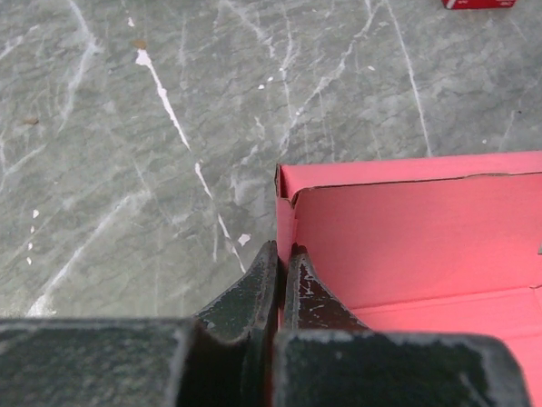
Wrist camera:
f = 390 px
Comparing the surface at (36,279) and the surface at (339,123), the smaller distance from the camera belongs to the surface at (36,279).
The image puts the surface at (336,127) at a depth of 0.29 metres.
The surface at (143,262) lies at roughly 0.24 metres from the camera.
